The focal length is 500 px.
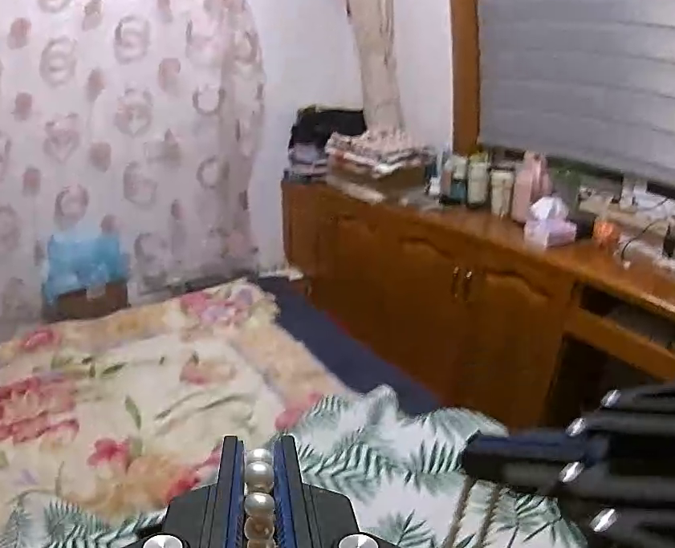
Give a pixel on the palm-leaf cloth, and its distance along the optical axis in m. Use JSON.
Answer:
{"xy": [421, 441], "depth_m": 0.510}

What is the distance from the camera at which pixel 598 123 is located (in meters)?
1.535

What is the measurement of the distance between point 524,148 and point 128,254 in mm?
1709

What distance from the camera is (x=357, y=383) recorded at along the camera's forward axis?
44.48 inches

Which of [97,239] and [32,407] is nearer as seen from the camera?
[32,407]

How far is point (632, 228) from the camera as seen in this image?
4.611 feet

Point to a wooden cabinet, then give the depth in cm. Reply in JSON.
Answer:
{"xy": [461, 297], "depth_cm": 158.6}

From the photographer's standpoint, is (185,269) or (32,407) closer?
(32,407)

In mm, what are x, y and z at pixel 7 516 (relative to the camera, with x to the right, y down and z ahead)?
(-546, 402, 620)

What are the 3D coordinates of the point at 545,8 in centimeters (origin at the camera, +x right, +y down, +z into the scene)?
(81.5, -100.8, 155.9)

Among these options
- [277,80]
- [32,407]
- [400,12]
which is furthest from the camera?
[277,80]

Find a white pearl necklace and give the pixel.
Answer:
(261,537)

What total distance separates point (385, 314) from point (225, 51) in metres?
1.337

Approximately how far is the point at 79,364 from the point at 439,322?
116.7cm

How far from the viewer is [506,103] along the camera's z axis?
183.9cm

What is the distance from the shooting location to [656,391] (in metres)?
0.194

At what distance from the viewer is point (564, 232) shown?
4.570 ft

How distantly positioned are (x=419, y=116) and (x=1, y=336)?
2.079 meters

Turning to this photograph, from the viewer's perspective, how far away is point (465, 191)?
6.224 ft

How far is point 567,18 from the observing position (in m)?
1.505
